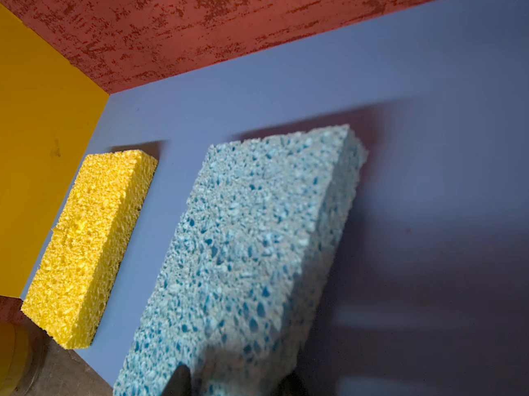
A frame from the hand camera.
Which side of the yellow sponge near (71, 286) do I put my fingers on to slide it closer to the gripper, left or right, in the camera view?
Left
If the arm was aimed at the blue sponge near (226, 320) but stopped at the yellow sponge near (71, 286), on which side of its target did it miss, right or left?
Left
